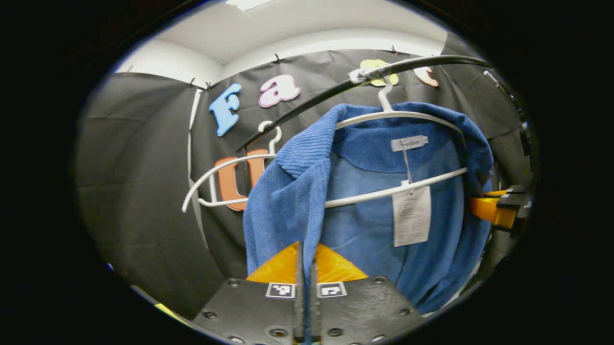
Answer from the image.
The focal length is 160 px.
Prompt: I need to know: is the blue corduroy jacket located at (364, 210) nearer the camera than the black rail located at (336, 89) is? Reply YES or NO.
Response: YES

